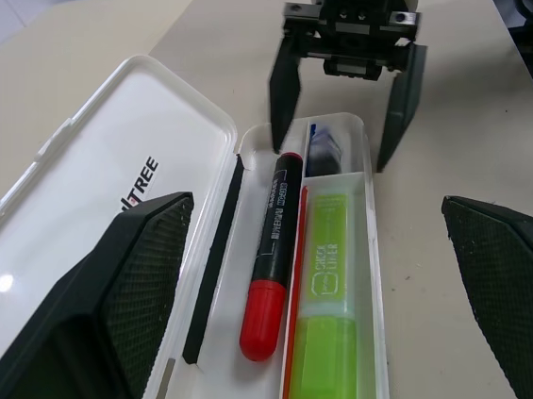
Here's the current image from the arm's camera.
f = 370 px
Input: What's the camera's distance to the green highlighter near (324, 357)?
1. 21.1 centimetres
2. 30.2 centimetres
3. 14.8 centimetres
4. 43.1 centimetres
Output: 3.
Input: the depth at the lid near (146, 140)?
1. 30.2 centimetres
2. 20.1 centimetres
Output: 2.
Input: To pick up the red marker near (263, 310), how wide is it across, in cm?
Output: 1.8 centimetres
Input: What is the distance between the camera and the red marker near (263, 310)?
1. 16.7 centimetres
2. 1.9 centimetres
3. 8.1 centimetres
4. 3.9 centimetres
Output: 1.
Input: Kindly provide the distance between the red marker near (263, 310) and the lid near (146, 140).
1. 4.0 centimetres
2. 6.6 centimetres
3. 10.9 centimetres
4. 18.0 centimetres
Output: 3.
